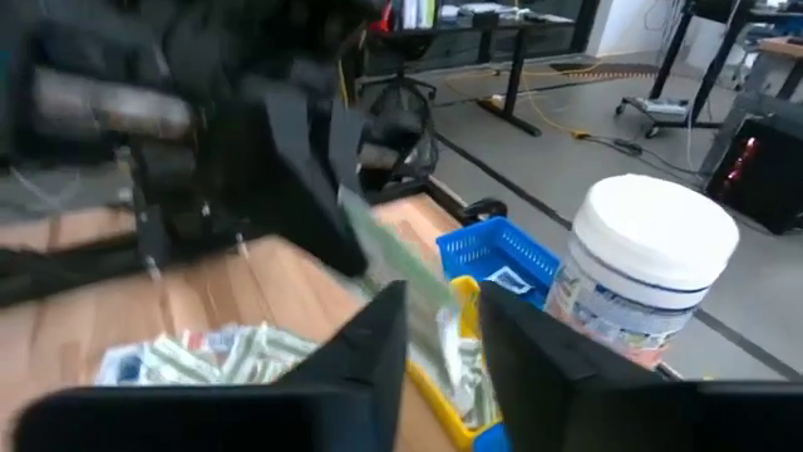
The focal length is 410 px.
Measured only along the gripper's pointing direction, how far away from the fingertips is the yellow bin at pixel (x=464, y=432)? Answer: Approximately 144 millimetres.
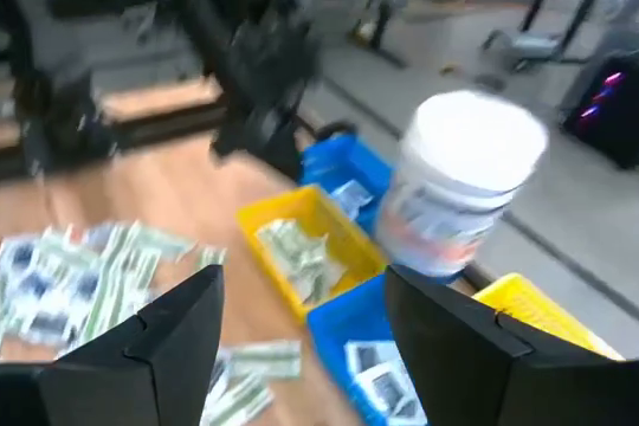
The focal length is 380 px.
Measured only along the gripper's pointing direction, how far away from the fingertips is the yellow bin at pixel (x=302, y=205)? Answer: Approximately 367 millimetres.
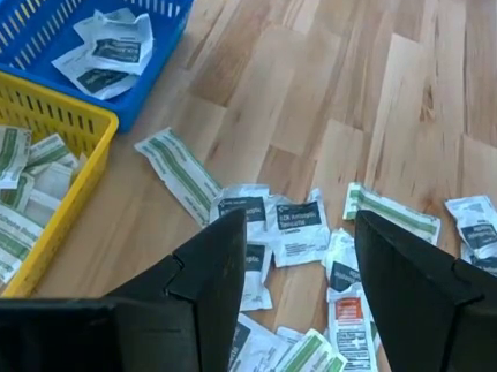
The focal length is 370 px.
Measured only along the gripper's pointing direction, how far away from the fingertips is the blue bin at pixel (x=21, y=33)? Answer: Approximately 191 millimetres.
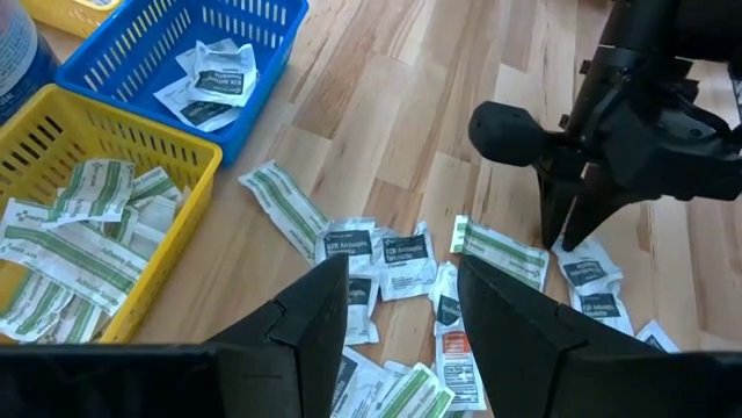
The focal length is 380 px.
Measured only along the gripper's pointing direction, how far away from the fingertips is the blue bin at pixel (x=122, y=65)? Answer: Approximately 191 millimetres.
